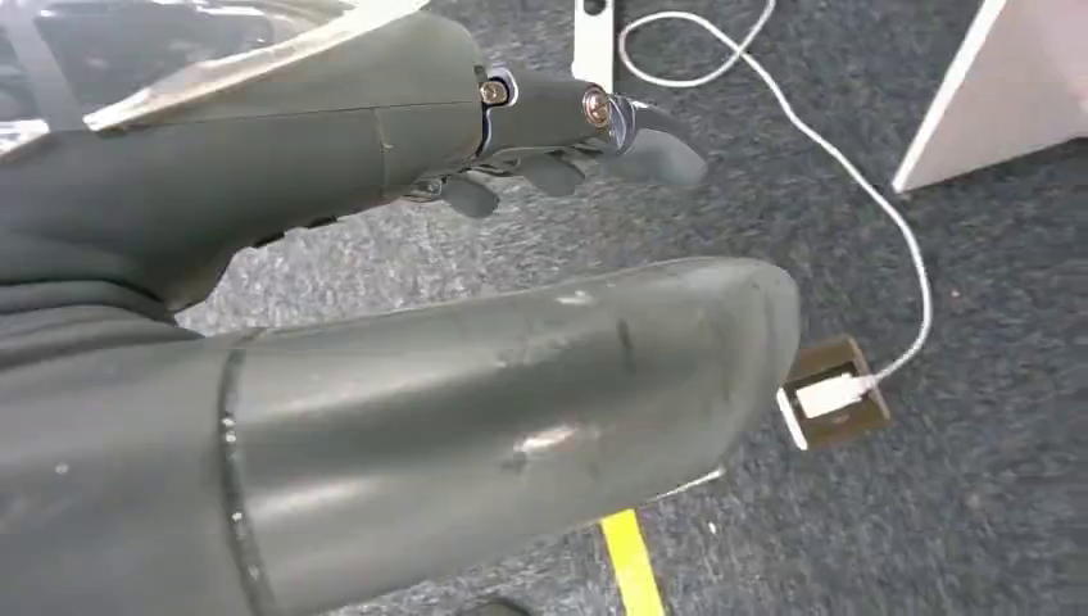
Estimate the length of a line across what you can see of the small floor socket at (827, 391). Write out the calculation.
Real size ≈ 12.1 cm
Edges: (813, 347), (843, 440)
Apparent size = √((843 − 813)² + (440 − 347)²) = 98 px
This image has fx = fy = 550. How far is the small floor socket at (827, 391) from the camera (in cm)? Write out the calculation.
Depth = focal length × real size / apparent size = 550 × 12.1 / 98 = 67.9 cm
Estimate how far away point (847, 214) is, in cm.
74.8
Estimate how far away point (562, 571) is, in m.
0.700
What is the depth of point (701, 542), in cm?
68.2
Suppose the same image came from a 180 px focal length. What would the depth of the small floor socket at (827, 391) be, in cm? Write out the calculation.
Depth = focal length × real size / apparent size = 180 × 12.1 / 98 = 22.2 cm
